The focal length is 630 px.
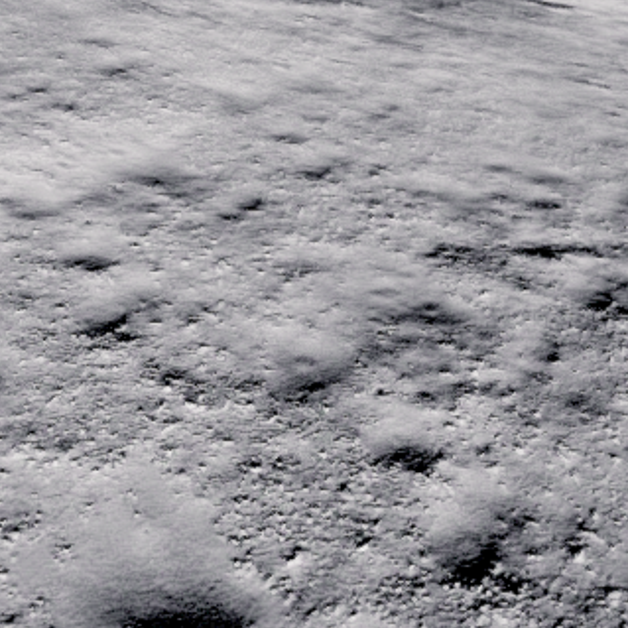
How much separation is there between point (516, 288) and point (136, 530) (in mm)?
5283

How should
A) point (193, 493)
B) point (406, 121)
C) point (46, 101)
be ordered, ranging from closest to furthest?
point (193, 493) → point (46, 101) → point (406, 121)

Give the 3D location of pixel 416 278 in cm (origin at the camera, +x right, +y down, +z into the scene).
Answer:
(123, -45, 775)

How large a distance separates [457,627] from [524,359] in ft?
10.2

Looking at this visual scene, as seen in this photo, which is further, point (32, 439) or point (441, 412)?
point (441, 412)

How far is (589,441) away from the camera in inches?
245

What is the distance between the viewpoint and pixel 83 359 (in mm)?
6077

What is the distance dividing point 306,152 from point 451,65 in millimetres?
5122

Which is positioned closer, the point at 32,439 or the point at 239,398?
the point at 32,439

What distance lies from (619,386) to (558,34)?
11468 mm

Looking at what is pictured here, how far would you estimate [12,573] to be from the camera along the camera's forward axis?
4.55 metres

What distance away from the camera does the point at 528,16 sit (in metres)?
15.9

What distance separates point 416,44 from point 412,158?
497 cm

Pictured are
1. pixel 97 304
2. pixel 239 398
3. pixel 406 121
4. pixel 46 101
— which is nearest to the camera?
pixel 239 398

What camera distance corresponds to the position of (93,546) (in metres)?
4.79

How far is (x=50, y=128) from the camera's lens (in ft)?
29.0

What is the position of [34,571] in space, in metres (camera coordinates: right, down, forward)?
(-2.06, 1.88, 4.58)

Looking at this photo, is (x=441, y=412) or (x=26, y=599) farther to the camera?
(x=441, y=412)

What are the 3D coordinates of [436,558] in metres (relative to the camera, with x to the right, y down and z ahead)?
(0.96, 1.95, 5.17)

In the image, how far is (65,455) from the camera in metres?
5.30

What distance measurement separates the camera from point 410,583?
4978 millimetres

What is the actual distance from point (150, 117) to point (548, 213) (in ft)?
20.2

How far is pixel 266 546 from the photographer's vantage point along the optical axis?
5011 millimetres
